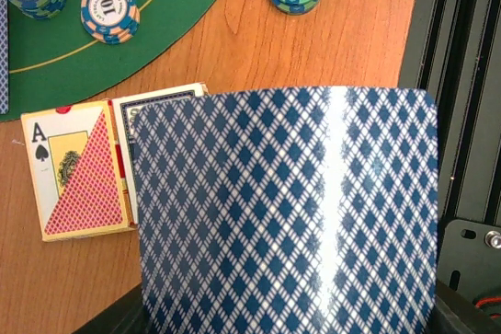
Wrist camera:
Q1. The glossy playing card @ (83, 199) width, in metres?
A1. 0.063

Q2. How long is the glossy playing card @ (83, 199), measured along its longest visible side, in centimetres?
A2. 9.0

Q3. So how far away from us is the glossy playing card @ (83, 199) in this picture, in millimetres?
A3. 252

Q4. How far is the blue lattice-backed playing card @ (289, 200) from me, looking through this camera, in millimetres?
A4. 59

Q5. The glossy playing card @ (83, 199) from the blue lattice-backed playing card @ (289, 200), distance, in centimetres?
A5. 24.2

